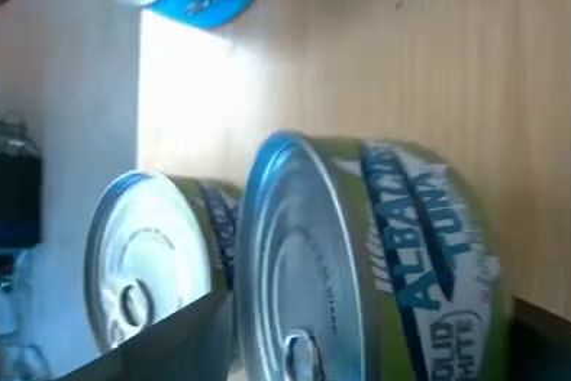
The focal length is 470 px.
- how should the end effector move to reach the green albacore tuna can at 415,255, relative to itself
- right 0.3 in, then up 0.9 in, then back 0.8 in
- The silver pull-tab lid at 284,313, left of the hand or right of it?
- left
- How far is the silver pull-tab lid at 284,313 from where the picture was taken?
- ~4.3 in
